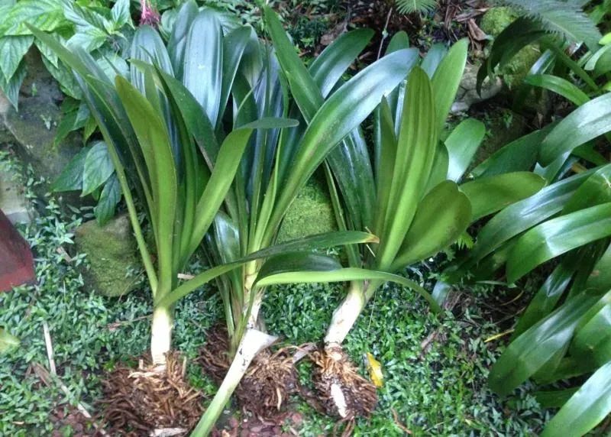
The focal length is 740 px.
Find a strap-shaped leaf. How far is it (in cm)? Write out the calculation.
Position in the image: (410, 163)
Endpoints: (387, 267), (425, 73)
Size in the image = √((425 - 387)² + (267 - 73)²) = 198 px
Physical size ≈ 36.2 cm
Distance from the camera = focal length · physical size / size in the image = 740 · 36.2 / 198 = 135.3 cm
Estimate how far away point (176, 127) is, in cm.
141.2
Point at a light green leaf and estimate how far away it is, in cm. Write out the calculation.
Position in the image: (96, 167)
Endpoints: (86, 195), (103, 141)
Size in the image = √((103 - 86)² + (195 - 141)²) = 57 px
Physical size ≈ 11.1 cm
Distance from the camera = focal length · physical size / size in the image = 740 · 11.1 / 57 = 144.1 cm
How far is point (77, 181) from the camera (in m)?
1.49
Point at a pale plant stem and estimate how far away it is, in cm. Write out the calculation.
Position in the image: (161, 335)
Endpoints: (158, 366), (163, 306)
Size in the image = √((163 - 158)² + (366 - 306)²) = 60 px
Physical size ≈ 11.6 cm
Distance from the camera = focal length · physical size / size in the image = 740 · 11.6 / 60 = 143.1 cm
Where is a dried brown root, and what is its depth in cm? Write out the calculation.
Position in the image: (257, 379)
Endpoints: (205, 346), (288, 399)
Size in the image = √((288 - 205)² + (399 - 346)²) = 98 px
Physical size ≈ 19.2 cm
Distance from the camera = focal length · physical size / size in the image = 740 · 19.2 / 98 = 145.0 cm
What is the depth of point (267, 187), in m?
1.45
